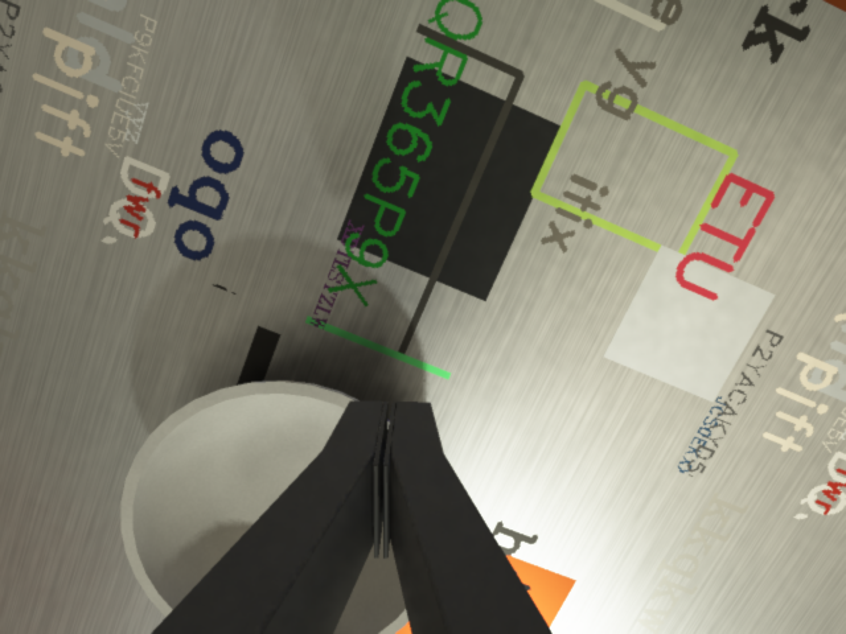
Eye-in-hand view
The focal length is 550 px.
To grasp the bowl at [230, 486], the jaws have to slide left.
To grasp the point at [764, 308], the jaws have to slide right.
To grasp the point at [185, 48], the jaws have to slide left.
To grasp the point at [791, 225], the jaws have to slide right.
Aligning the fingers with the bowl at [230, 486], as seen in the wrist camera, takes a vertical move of 35 mm down.
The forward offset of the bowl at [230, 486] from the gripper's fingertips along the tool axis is 37 mm.
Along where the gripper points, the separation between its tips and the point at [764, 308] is 44 mm.
